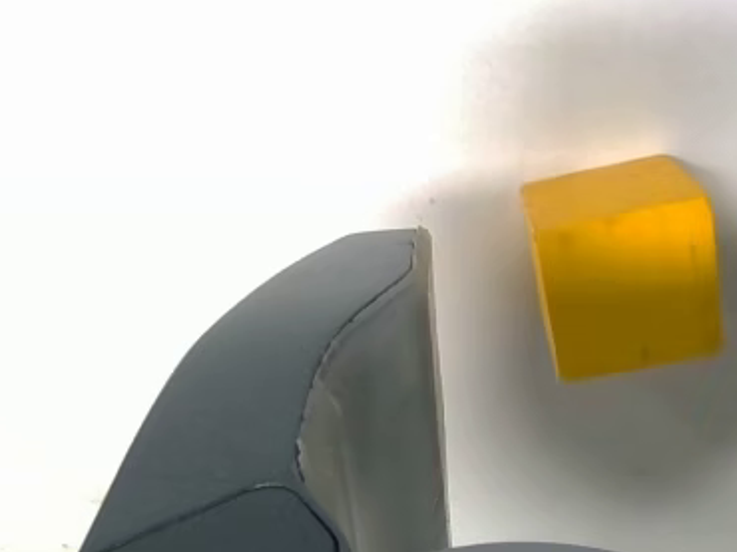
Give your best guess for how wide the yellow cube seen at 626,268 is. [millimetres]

About 41 millimetres.

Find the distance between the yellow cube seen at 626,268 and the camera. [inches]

About 7.0 inches.

